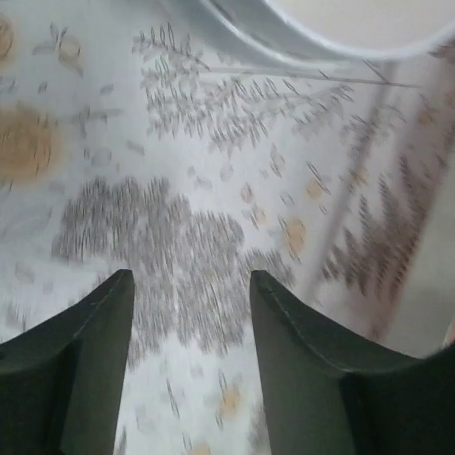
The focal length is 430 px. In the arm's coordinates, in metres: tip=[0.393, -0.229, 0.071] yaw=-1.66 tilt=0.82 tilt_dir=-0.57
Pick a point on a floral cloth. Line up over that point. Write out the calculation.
Floral cloth: pixel (111, 150)
Where the gripper would land: (144, 244)
Offset right in the picture ≈ -0.014 m
Offset up in the picture ≈ 0.042 m
Picture right, in the arm's axes = (cos(yaw), sin(yaw)) = (cos(-1.66), sin(-1.66)) = (-0.089, -0.996)
Picture up, in the arm's axes = (-sin(yaw), cos(yaw)) = (0.996, -0.089)
Move = offset right × picture right + offset up × picture up = -0.014 × (-0.089, -0.996) + 0.042 × (0.996, -0.089) = (0.043, 0.010) m
New position = tip + move = (0.393, -0.229) + (0.043, 0.010) = (0.436, -0.219) m
Distance to move = √(0.043² + 0.010²) = 0.044 m
Lined up before the move (within 0.02 m)? 0.044 ≥ 0.02, so no
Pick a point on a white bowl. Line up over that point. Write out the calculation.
White bowl: pixel (376, 17)
Where the gripper would land: (144, 244)
Offset right in the picture ≈ 0.037 m
Offset up in the picture ≈ 0.079 m
Picture right, in the arm's axes = (cos(yaw), sin(yaw)) = (cos(-1.66), sin(-1.66)) = (-0.089, -0.996)
Picture up, in the arm's axes = (-sin(yaw), cos(yaw)) = (0.996, -0.089)
Move = offset right × picture right + offset up × picture up = 0.037 × (-0.089, -0.996) + 0.079 × (0.996, -0.089) = (0.075, -0.044) m
New position = tip + move = (0.393, -0.229) + (0.075, -0.044) = (0.468, -0.273) m
Distance to move = √(0.075² + (-0.044)²) = 0.087 m
Lined up before the move (within 0.02 m)? 0.087 ≥ 0.02, so no
